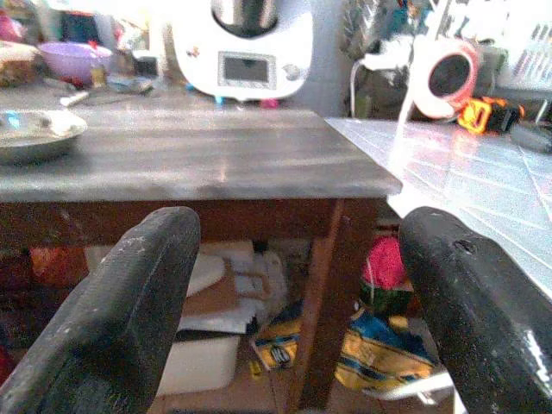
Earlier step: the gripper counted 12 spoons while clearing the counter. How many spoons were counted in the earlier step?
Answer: 12 spoons were counted.
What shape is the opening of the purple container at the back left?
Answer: Round.
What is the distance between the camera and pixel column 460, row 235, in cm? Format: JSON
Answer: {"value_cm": 7.9}
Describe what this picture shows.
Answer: A gripper with two black fingers faces a cluttered kitchen table with a grey top, with a white appliance on it and various items stored underneath.
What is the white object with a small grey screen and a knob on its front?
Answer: It looks like a countertop kitchen appliance, probably a food processor.
